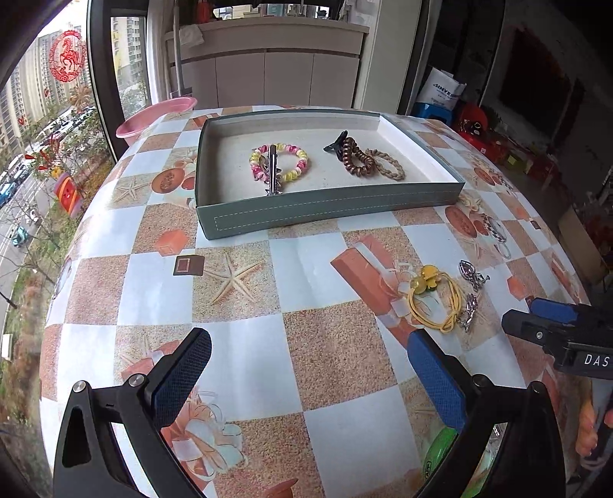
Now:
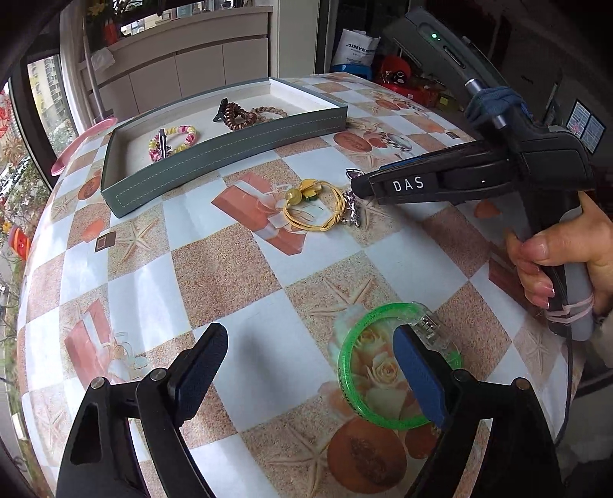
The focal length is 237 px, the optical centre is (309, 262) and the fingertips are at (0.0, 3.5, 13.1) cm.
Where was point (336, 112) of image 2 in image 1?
[455, 187]
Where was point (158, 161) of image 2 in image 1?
[271, 189]
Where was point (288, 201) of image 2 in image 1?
[414, 290]
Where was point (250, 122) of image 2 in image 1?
[370, 168]
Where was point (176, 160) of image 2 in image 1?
[297, 199]
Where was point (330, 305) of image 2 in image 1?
[432, 405]
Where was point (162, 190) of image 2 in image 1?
[270, 225]
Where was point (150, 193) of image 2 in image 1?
[256, 225]
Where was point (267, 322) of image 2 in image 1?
[379, 414]
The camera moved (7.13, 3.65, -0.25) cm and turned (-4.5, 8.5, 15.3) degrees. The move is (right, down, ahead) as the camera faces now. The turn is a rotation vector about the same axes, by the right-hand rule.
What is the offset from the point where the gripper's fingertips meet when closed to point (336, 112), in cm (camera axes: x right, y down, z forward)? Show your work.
Match in image 1: (455, 187)
Lens distortion: too large to triangulate
Depth by eye: about 24.2 cm
Right of the camera: about 3.3 cm
Down from the camera: about -18.0 cm
From the fingertips = (right, down, depth) - fingertips = (3.3, -18.0, 24.2) - (0.0, 3.5, 13.1) = (3.3, -21.5, 11.1) cm
Would closing now pinch that exact spot? no
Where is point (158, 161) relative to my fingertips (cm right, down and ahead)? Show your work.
Match in image 1: (271, 189)
Lens distortion: too large to triangulate
Depth by eye: about 16.4 cm
Right of the camera: about -13.2 cm
Down from the camera: about -8.9 cm
From the fingertips = (right, down, depth) - fingertips = (-13.2, -8.9, 16.4) - (0.0, 3.5, 13.1) = (-13.2, -12.4, 3.3) cm
Would closing now pinch that exact spot? no
